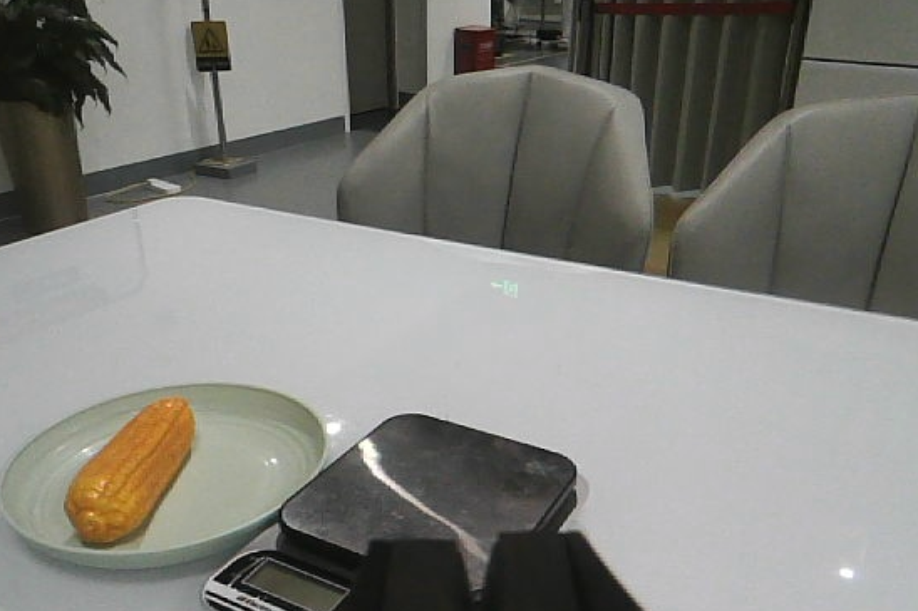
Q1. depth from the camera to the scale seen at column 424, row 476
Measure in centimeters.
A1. 49.0 cm.

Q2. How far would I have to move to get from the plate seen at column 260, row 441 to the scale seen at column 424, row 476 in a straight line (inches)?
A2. 5.9 in.

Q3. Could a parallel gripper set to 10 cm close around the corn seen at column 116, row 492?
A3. Yes.

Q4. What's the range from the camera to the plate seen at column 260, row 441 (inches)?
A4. 22.8 in.

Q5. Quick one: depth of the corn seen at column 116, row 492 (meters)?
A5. 0.473 m.

